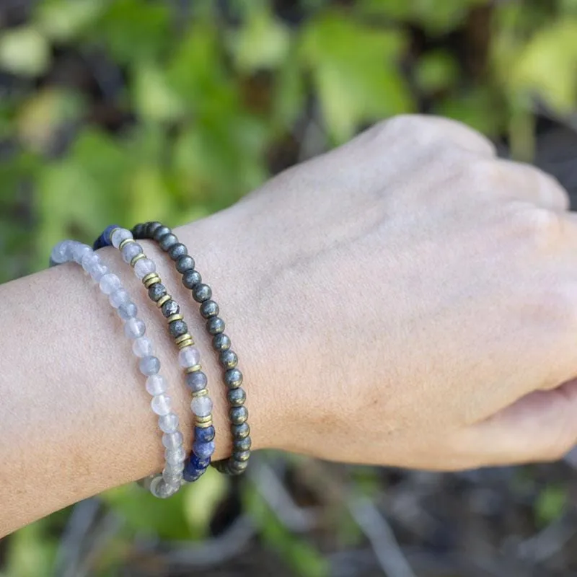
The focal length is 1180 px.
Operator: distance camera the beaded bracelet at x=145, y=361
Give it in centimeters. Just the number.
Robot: 25.5
